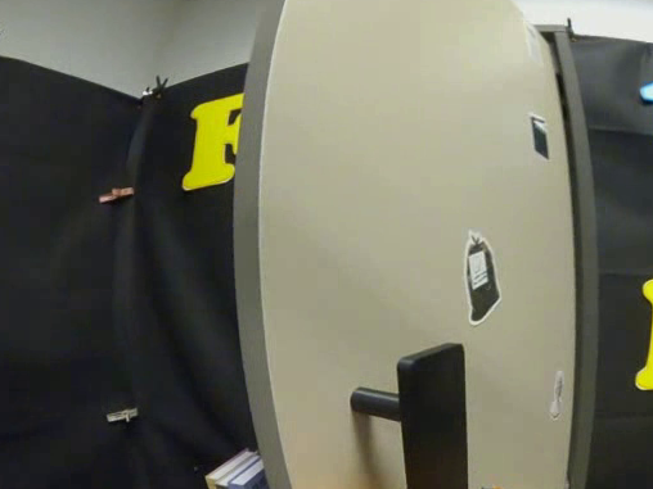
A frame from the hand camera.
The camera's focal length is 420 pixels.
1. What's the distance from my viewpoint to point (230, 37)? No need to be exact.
1.14 m
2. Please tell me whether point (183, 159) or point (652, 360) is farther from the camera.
point (183, 159)
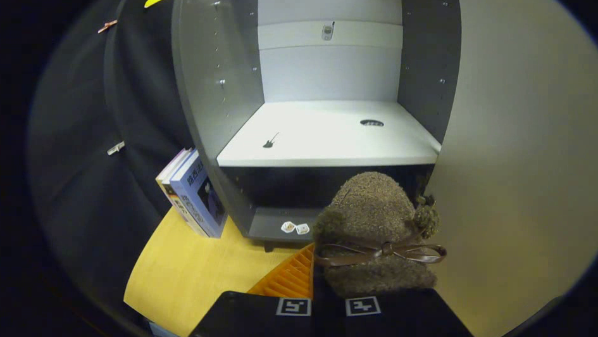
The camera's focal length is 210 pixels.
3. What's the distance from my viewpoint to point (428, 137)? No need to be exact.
0.28 m
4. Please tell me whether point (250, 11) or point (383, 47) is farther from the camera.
point (383, 47)
